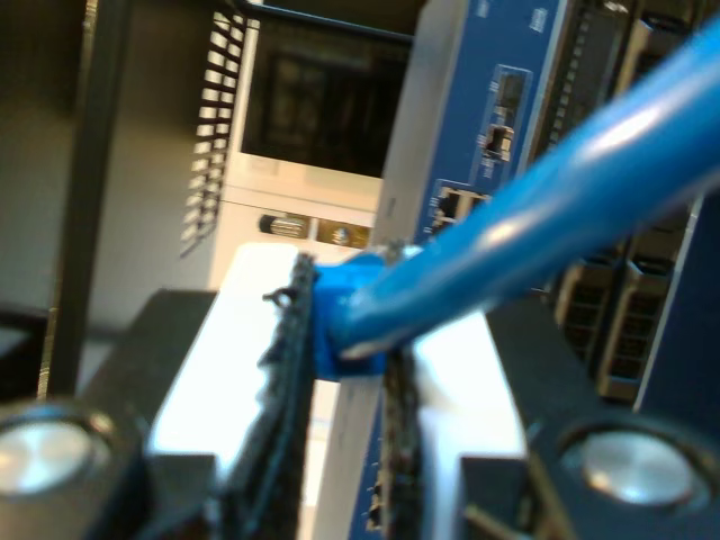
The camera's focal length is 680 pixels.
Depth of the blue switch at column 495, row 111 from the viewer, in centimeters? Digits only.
32.4
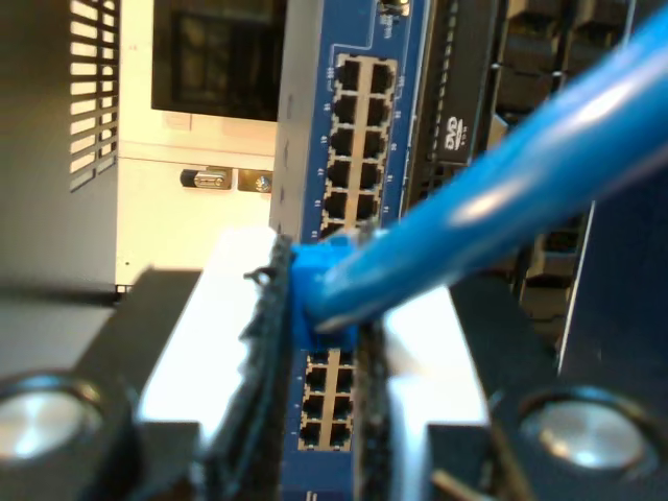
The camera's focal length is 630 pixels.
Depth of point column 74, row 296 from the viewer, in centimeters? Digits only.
50.6
